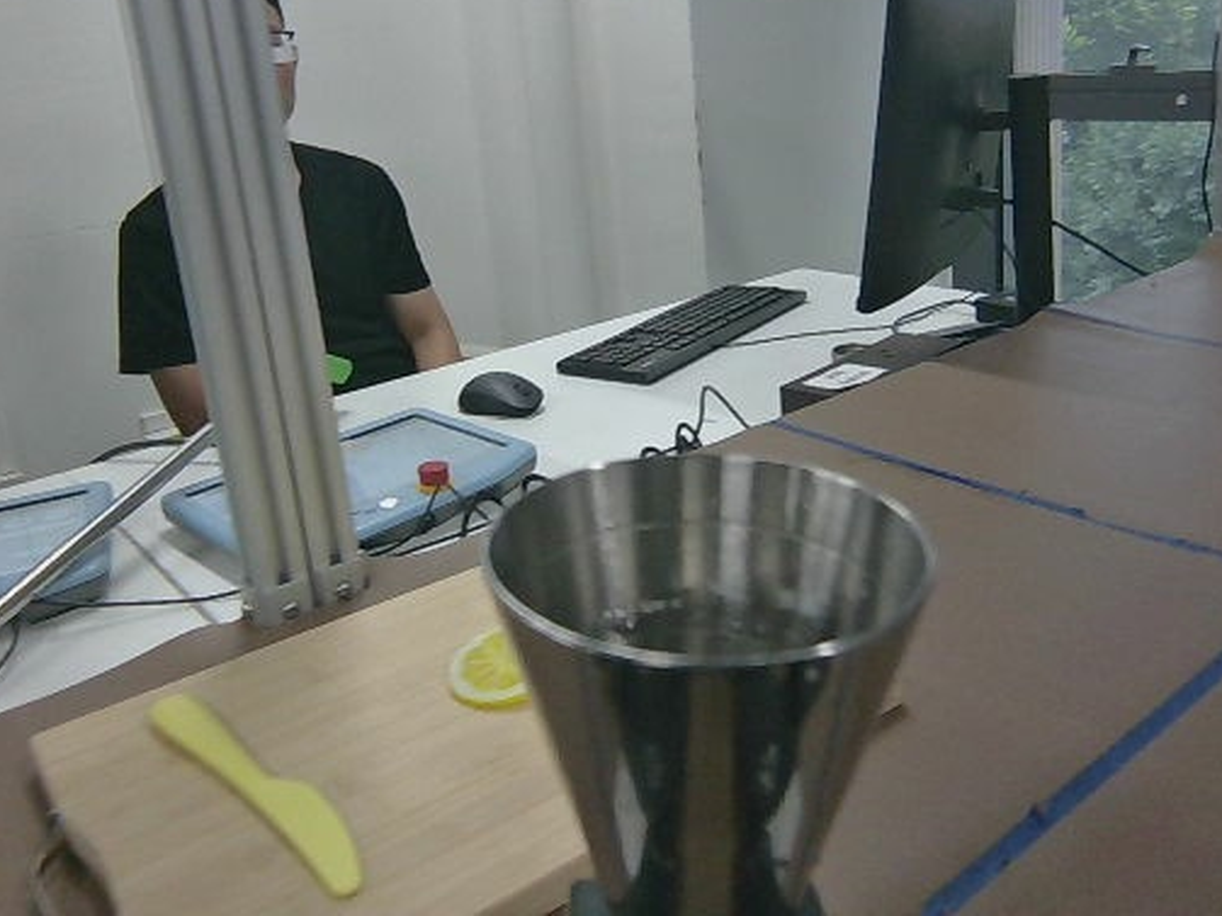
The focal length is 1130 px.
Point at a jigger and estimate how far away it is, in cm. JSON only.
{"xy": [710, 611], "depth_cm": 14.7}
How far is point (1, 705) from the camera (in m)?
0.752
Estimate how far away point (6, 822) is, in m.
0.484
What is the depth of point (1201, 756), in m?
0.452
